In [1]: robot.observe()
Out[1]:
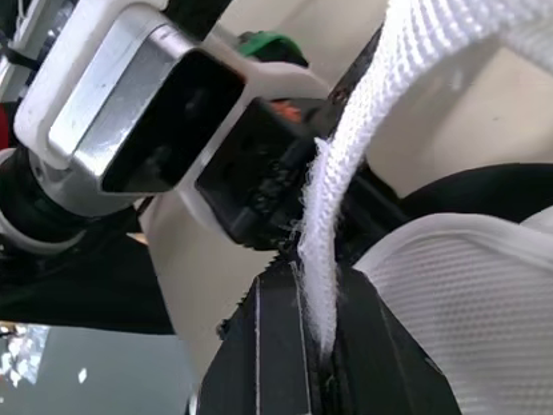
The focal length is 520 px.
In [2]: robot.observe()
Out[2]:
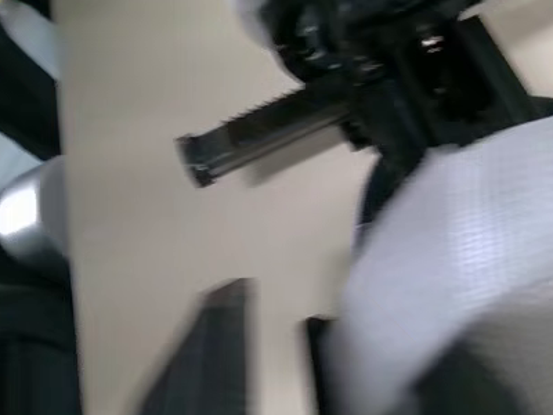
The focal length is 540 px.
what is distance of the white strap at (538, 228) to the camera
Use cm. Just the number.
6
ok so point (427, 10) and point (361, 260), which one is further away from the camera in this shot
point (427, 10)
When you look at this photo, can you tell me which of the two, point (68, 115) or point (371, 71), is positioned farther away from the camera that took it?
point (68, 115)
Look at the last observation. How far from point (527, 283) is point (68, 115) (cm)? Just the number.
19
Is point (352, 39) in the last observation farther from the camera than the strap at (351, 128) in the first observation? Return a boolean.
true
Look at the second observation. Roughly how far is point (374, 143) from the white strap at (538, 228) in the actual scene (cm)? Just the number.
7
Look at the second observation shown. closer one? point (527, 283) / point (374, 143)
point (527, 283)
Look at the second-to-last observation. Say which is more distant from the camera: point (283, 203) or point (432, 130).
point (432, 130)
